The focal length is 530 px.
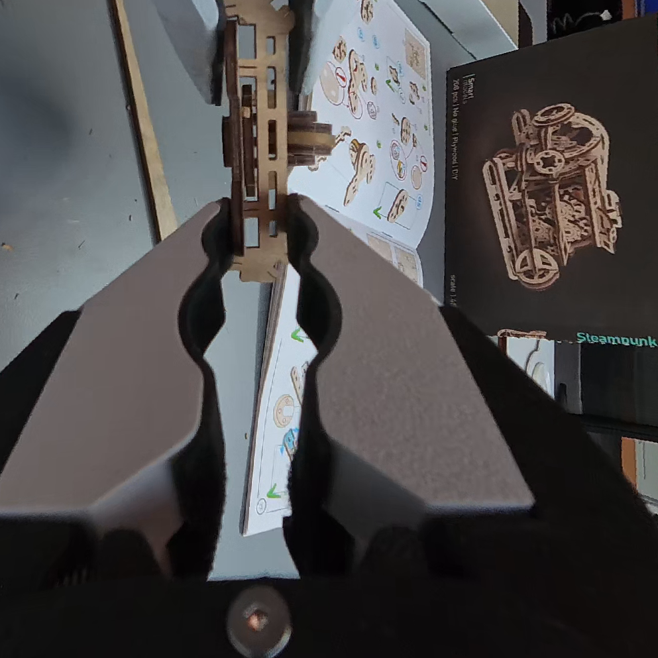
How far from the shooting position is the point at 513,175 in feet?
1.207

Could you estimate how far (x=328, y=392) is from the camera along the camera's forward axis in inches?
3.21

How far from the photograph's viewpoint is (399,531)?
2.60 inches

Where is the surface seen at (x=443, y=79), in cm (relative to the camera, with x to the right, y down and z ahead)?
(8.4, -19.2, 39.0)

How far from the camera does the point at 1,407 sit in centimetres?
7.4

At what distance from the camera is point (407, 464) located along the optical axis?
0.241ft

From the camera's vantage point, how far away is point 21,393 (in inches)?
3.01

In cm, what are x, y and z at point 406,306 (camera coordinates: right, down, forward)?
(1.3, -0.5, 9.8)

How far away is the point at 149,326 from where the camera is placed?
0.089 meters

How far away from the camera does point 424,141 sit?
34.2 cm

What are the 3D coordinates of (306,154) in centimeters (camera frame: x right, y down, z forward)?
(-0.7, -5.1, 14.5)

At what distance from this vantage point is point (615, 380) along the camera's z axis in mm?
1392
